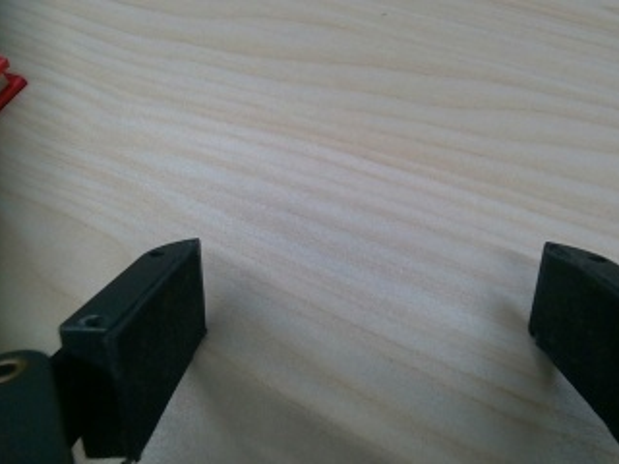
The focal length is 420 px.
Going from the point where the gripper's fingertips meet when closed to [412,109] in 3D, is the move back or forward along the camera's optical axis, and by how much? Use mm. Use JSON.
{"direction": "forward", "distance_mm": 24}

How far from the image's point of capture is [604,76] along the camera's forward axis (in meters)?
0.141

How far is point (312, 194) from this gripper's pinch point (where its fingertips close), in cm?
2.3

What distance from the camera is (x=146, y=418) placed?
0.068m

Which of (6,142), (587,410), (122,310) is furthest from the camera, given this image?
(6,142)

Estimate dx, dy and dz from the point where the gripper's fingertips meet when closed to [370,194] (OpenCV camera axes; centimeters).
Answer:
(0.4, -1.7, 0.8)

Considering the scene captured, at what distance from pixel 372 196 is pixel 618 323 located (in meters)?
0.069

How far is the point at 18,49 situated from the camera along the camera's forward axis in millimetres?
157

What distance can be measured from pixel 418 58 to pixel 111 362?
136mm

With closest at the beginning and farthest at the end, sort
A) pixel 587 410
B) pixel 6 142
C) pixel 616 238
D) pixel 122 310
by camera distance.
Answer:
pixel 122 310, pixel 587 410, pixel 616 238, pixel 6 142

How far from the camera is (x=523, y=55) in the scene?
147 mm

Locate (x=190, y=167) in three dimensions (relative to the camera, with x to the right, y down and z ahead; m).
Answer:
(-0.035, -0.019, 0.127)

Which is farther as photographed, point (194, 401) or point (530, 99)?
point (530, 99)

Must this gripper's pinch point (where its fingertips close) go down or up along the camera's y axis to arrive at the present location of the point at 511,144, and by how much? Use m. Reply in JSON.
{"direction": "up", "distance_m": 0.034}

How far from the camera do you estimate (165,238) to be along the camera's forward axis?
115 mm

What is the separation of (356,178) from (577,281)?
0.214 ft

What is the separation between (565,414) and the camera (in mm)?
90

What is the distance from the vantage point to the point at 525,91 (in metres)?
0.138

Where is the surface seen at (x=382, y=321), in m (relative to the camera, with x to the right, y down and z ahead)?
(0.018, 0.022, 0.101)

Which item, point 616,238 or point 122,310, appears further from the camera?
point 616,238

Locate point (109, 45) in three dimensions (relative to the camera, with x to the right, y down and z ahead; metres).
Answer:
(-0.073, -0.068, 0.156)

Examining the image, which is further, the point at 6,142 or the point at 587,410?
the point at 6,142

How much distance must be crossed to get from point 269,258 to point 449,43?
10.6 cm

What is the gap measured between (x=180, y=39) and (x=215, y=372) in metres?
0.122

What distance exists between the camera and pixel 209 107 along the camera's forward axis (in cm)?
13.9

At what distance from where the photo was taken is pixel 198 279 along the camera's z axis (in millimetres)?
86

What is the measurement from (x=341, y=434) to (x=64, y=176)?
10.6 centimetres
